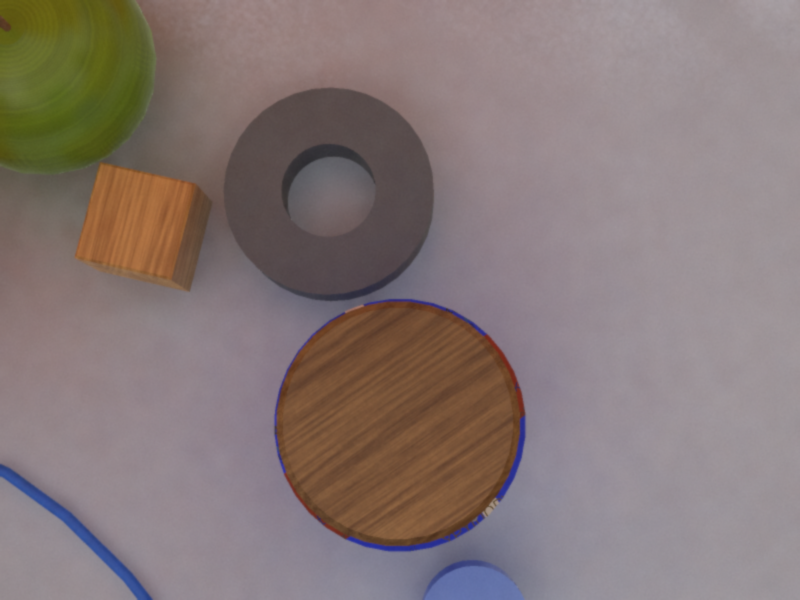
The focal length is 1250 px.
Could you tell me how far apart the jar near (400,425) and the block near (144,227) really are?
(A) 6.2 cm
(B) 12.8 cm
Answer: B
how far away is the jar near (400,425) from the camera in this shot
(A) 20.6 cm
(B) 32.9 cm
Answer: B
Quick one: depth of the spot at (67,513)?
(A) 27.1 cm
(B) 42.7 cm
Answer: B
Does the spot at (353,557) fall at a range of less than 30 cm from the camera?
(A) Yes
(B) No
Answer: B
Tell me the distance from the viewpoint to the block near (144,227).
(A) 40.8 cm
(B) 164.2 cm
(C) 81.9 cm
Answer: A
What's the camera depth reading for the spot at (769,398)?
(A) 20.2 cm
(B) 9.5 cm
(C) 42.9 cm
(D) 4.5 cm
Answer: C
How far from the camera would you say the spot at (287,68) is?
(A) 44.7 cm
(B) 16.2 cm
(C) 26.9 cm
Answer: A
